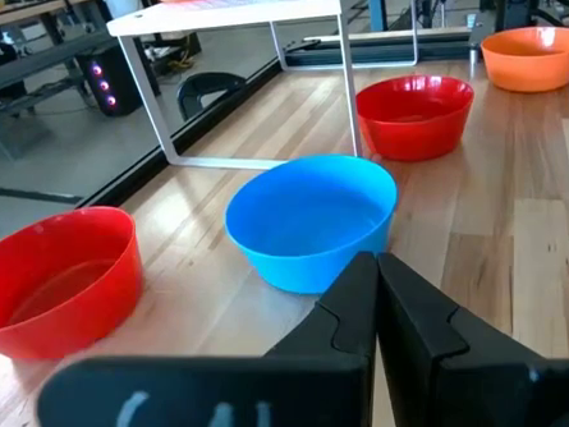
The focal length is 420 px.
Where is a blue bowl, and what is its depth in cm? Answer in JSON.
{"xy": [310, 212], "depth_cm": 33.7}
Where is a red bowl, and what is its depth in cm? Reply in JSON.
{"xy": [46, 293], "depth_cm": 30.7}
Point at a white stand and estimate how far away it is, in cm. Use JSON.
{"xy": [272, 0], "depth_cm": 32.9}
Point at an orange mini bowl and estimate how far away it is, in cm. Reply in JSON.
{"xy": [546, 65], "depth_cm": 44.7}
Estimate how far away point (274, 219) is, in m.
0.325
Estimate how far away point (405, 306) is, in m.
0.076
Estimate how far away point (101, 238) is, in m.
0.319
